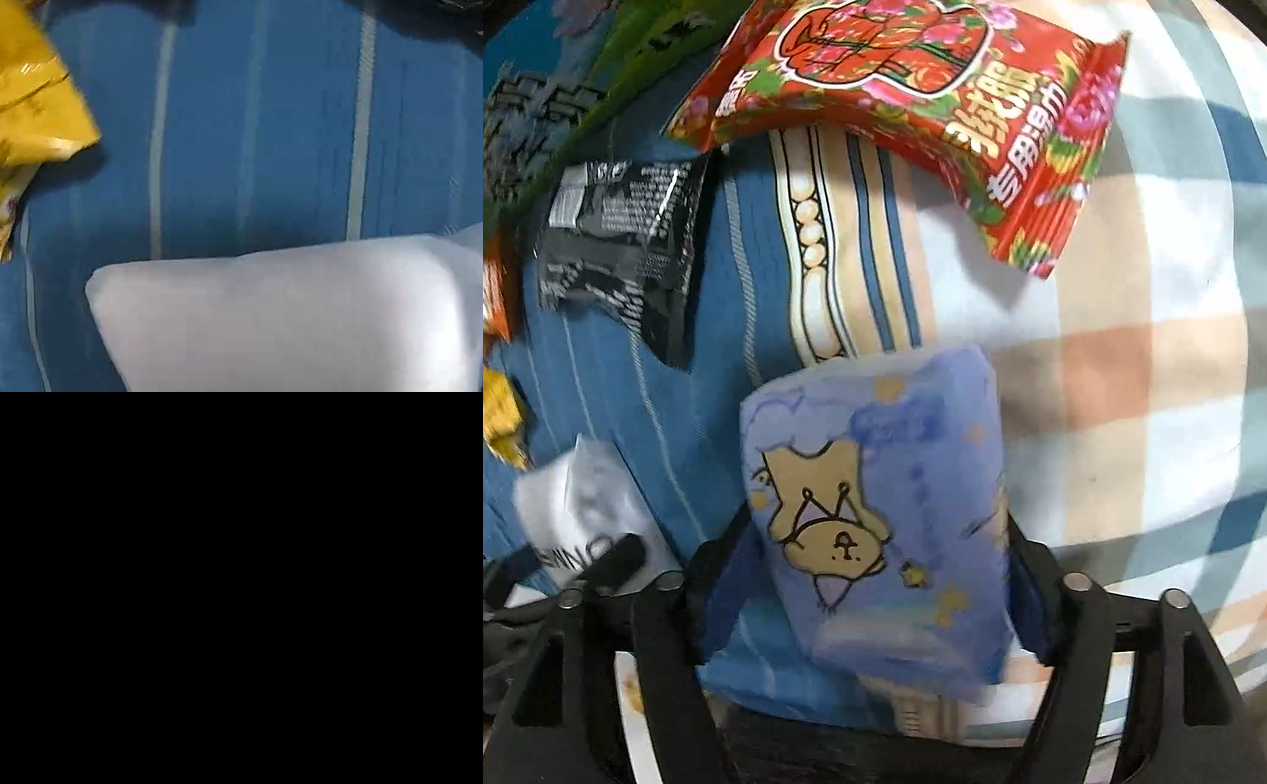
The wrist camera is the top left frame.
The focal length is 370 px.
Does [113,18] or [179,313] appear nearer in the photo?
[179,313]

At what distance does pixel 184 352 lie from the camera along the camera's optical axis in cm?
7.2

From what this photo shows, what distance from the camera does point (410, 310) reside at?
67 millimetres

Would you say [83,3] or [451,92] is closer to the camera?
[451,92]

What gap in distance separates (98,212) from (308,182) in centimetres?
6.9

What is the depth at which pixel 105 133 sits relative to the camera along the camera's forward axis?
11.8 cm

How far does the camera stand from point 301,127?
0.348 feet

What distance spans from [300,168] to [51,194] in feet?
0.29

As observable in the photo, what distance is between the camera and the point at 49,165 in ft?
0.41

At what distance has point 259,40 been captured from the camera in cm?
10.7

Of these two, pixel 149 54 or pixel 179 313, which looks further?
pixel 149 54

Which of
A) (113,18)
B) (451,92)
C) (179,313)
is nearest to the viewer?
(179,313)

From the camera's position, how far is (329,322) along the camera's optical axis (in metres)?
0.07

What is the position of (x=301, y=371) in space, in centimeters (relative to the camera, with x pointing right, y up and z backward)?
(1.1, -3.5, -6.8)

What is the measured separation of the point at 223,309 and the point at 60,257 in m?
0.08

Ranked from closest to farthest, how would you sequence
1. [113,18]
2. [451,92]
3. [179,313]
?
[179,313] → [451,92] → [113,18]

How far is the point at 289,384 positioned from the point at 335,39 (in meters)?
0.09

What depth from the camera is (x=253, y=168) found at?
0.358 ft

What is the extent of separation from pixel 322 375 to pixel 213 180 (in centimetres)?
6.5

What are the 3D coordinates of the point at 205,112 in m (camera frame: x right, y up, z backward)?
(-0.011, 0.025, -0.111)

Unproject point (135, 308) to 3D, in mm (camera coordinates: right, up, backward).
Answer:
(-23, -23, -76)

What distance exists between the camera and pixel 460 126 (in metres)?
0.10
